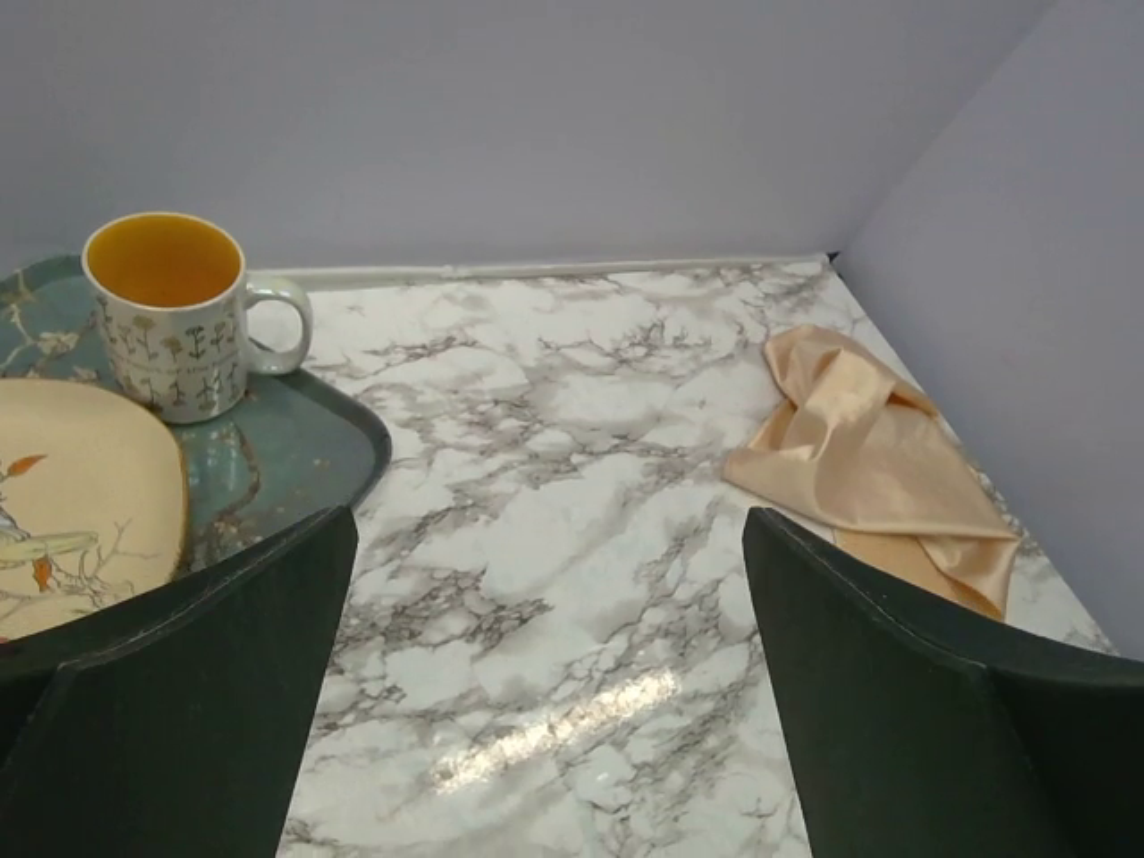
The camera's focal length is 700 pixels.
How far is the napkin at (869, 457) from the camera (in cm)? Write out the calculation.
True size ≈ 26.5 cm
Opposite edges: (779, 404), (1018, 545)
Size in the image = √((1018 − 779)² + (545 − 404)²) = 277 px
Distance from the camera = focal length × true size / size in the image = 700 × 26.5 / 277 = 67.0 cm
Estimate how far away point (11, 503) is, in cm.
42.0
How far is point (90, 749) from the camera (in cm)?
7.0
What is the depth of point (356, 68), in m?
0.482
